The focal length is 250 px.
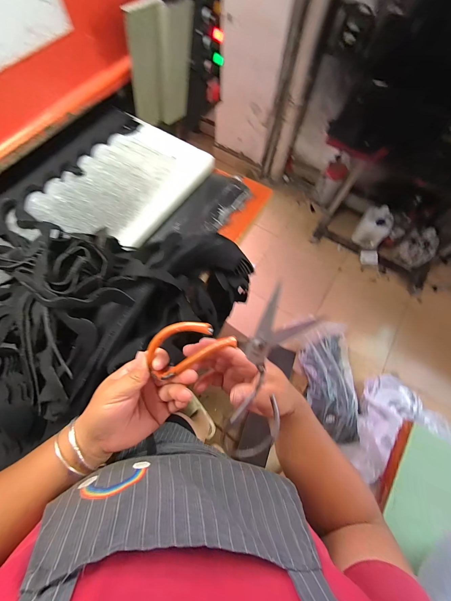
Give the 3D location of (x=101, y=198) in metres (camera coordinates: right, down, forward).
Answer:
(-0.305, -0.252, 0.618)

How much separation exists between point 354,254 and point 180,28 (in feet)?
5.25

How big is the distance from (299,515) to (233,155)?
2.25 metres

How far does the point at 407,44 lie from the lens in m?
1.11

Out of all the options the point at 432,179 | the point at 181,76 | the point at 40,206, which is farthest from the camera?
the point at 432,179

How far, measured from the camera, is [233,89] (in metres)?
1.61

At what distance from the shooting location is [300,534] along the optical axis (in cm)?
22.8

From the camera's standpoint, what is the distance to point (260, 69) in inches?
57.09

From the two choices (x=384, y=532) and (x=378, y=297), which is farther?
(x=378, y=297)

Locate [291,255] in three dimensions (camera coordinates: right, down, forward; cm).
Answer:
(48.8, -33.5, 186.3)

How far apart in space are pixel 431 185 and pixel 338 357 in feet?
3.77

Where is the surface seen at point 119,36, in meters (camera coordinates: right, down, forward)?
(-0.260, -0.649, 0.618)

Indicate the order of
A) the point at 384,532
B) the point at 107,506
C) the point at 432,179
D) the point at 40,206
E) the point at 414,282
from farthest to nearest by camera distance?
the point at 414,282, the point at 432,179, the point at 40,206, the point at 384,532, the point at 107,506

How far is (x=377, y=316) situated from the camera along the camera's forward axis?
1738 millimetres

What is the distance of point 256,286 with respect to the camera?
196.0cm

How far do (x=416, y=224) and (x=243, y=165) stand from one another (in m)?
1.31

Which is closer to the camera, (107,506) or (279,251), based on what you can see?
(107,506)

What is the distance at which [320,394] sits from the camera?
1.26 metres

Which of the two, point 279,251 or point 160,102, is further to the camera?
point 279,251

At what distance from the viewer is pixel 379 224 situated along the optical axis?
1641 mm

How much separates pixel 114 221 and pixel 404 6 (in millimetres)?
1533

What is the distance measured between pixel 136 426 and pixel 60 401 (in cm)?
17.0

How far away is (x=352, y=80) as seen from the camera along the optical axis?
1.32m
